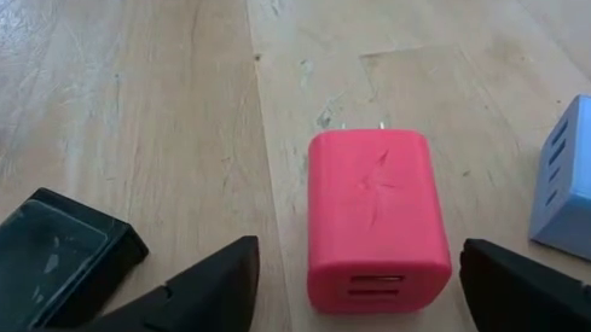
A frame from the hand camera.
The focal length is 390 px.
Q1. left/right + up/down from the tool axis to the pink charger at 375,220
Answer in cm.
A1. right: 0.2 centimeters and up: 1.9 centimeters

